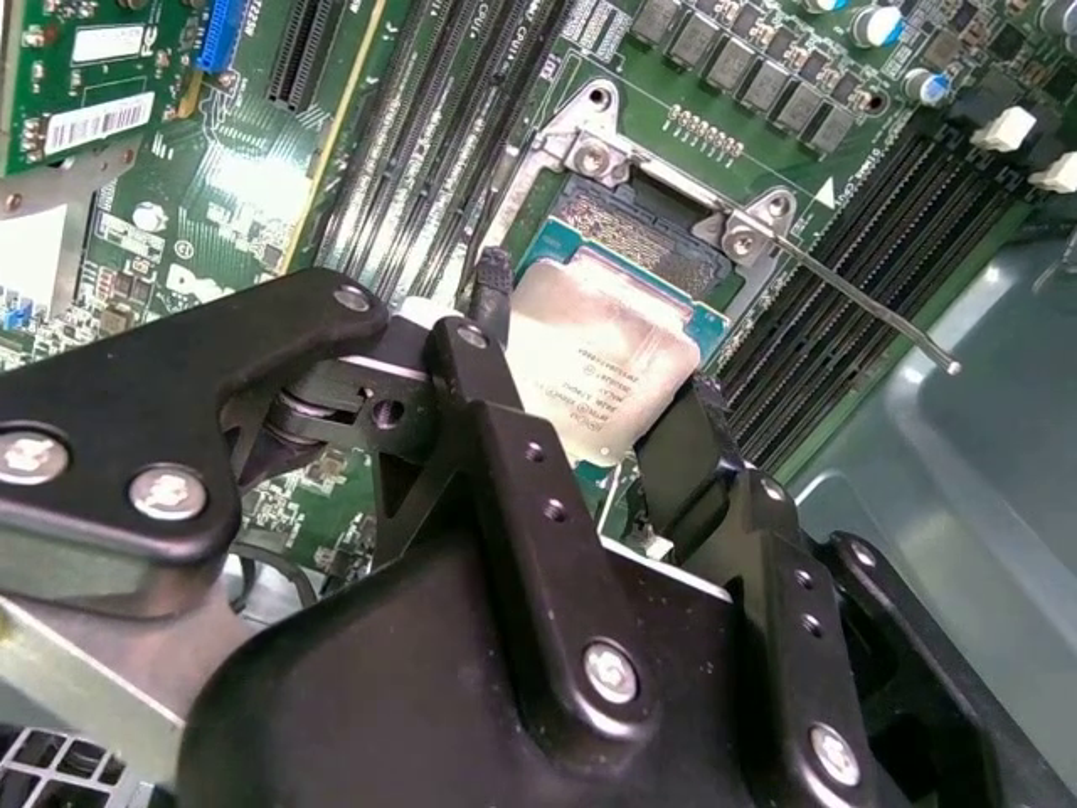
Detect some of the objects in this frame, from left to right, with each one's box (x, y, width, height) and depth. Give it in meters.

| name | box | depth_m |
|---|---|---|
| green expansion card | [0, 0, 1077, 572] | 0.167 |
| blue connector | [195, 0, 52, 74] | 0.149 |
| black RAM slot | [268, 0, 75, 113] | 0.151 |
| black expansion slot | [720, 114, 300, 356] | 0.175 |
| silver cylindrical capacitor | [850, 7, 54, 40] | 0.149 |
| silver cylindrical capacitor | [902, 67, 49, 41] | 0.157 |
| white plastic connector | [971, 106, 66, 47] | 0.152 |
| white plastic connector | [1028, 152, 49, 42] | 0.157 |

